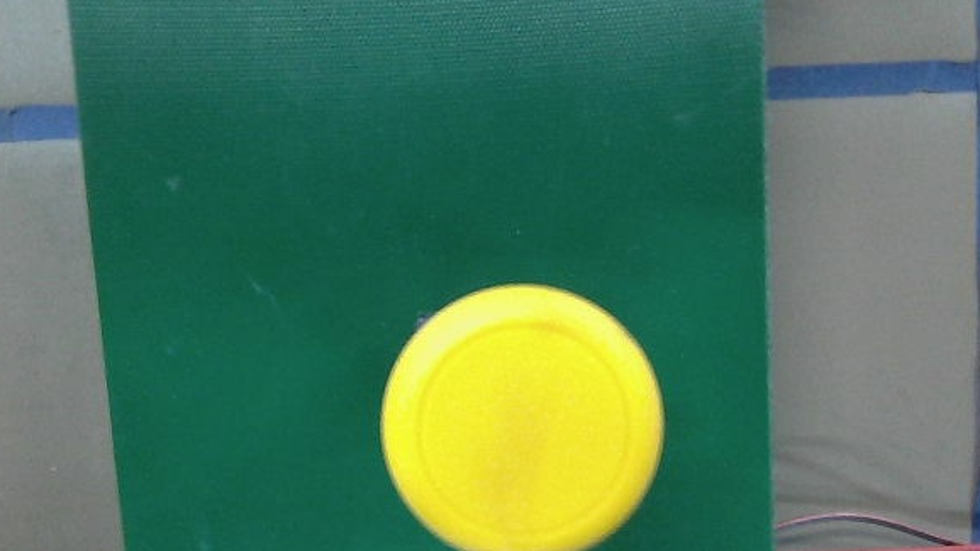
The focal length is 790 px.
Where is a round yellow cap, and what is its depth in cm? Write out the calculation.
Location: (521, 424)
Opposite edges: (380, 425), (663, 425)
Span in pixels = 663 - 380 = 283 px
Real span ≈ 5.3 cm
Distance = focal length * real span / span in pixels = 790 * 5.3 / 283 = 14.8 cm
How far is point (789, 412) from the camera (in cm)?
25.3
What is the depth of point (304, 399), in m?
0.18
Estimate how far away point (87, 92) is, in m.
0.17
